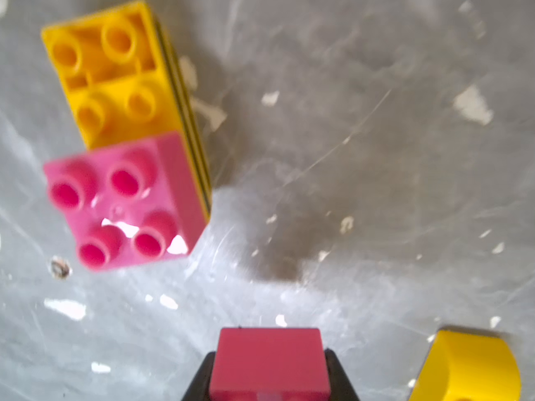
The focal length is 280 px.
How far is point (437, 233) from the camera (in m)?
0.118
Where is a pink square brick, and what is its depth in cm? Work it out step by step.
Position in the image: (268, 385)
Endpoints: (209, 391), (329, 391)
Size in pixels = 329 - 209 = 120 px
Real size ≈ 3.1 cm
Distance = focal length · real size / size in pixels = 280 · 3.1 / 120 = 7.2 cm
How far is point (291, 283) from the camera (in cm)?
12.9
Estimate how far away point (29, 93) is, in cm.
10.3
